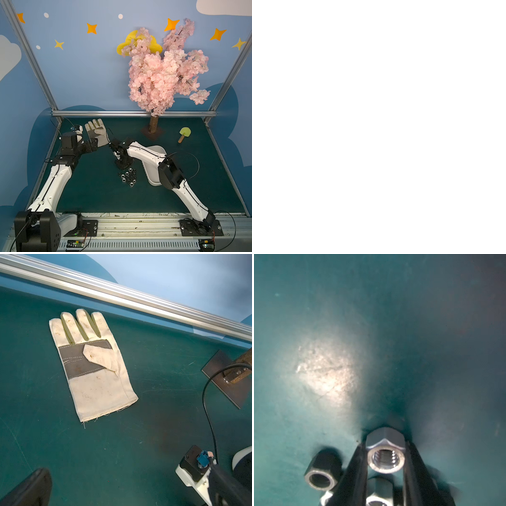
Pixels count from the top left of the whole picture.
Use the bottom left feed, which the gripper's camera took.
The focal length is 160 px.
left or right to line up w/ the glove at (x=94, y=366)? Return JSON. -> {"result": "left"}
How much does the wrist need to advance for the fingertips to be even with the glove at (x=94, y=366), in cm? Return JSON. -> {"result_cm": 25.1}
